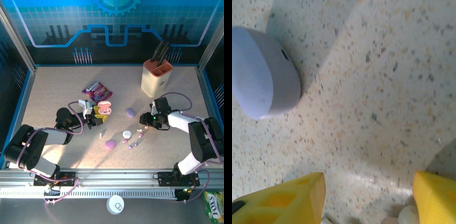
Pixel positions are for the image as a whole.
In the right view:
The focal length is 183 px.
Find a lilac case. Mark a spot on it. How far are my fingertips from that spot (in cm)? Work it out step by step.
Where the fingertips would meet: pixel (369, 181), depth ≈ 9.3 cm
Lilac case: pixel (260, 71), depth ≈ 10.0 cm
Forward = object depth − fingertip depth = 10.0 − 9.3 = 0.7 cm
Right of the fingertips ≈ -6.0 cm
Down from the fingertips ≈ -5.8 cm
Total distance = √(forward² + right² + down²) = √(0.7² + (-6.0)² + (-5.8)²) = 8.4 cm
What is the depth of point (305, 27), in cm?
11.3
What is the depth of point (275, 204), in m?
0.07
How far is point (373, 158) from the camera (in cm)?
10.3
